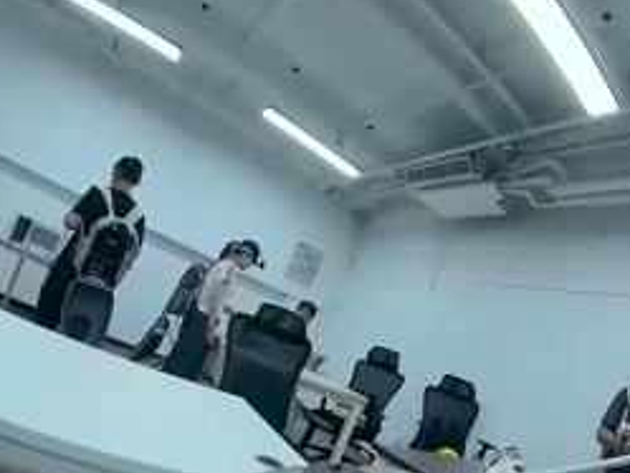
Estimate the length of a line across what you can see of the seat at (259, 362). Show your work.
Real span ≈ 43.1 cm
Edge pixels: (225, 350), (296, 375)
Apparent span = sqrt((296 - 225)^2 + (375 - 350)^2) = 75 px
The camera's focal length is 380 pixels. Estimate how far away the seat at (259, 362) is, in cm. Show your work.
Distance from the camera = focal length * real span / apparent span = 380 * 43.1 / 75 = 218.4 cm
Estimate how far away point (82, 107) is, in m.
3.857
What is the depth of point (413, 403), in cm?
375.2
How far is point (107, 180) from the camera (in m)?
4.086
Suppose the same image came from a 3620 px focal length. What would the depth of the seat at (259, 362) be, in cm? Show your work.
Distance from the camera = focal length * real span / apparent span = 3620 * 43.1 / 75 = 2080.3 cm
